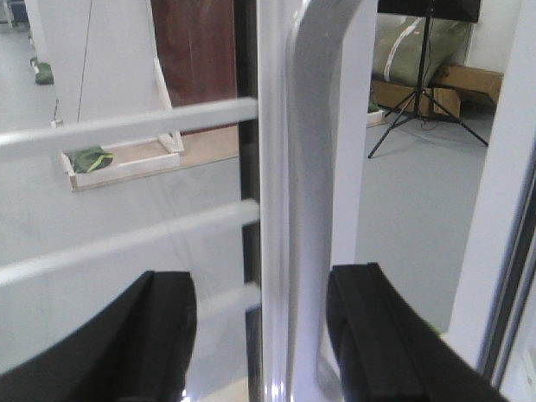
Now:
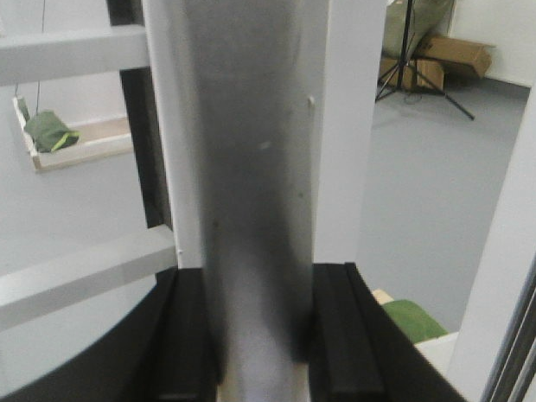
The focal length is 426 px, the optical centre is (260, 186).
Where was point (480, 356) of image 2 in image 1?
[470, 333]
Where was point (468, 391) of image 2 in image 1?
hidden
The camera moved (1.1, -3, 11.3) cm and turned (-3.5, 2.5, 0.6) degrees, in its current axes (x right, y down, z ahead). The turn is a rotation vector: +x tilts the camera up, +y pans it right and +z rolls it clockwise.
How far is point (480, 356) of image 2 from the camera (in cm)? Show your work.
Match in image 1: (470, 333)
Lens distortion: small
Corrected for the turn = (470, 333) rotated by (3.5, -2.5, -0.6) degrees = (445, 300)
Disparity in y = 300 - 356 = -56 px
Pixels from centre = 300 - 186 = 114 px
Depth = (focal length · move down - pixels from centre · move ahead) / disparity = (426 · (-3) - 114 · 11.3) / (-56) = (-1278 - 1288.2) / (-56) = -2566.2 / (-56) = 45.8 cm
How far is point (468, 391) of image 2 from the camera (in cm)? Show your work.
Match in image 1: hidden, so can't triangulate
Depth by eye ≈ 48.7 cm
